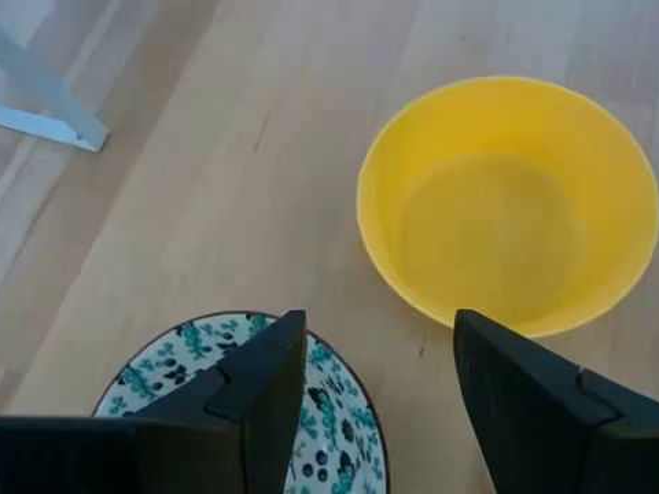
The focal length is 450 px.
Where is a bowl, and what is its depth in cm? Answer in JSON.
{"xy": [507, 196], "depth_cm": 23.1}
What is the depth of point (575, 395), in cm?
6.2
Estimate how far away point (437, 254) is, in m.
0.226
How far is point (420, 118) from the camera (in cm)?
21.4
